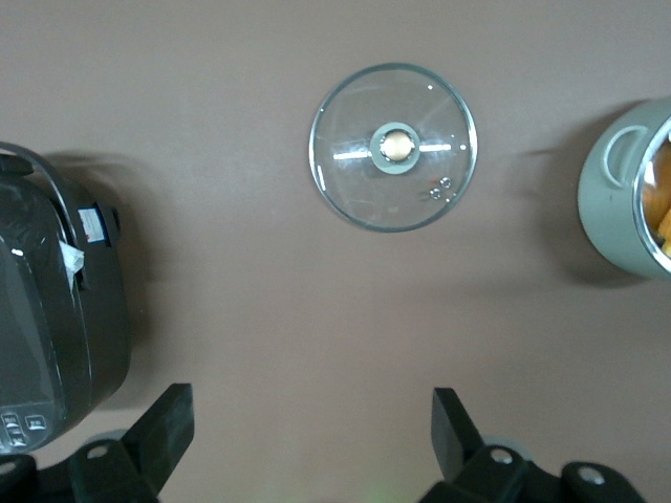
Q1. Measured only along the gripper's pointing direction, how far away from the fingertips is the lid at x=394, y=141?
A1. 0.402 m

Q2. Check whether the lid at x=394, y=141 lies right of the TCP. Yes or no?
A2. Yes

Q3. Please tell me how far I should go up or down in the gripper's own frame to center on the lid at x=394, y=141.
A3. Up by 0.182 m

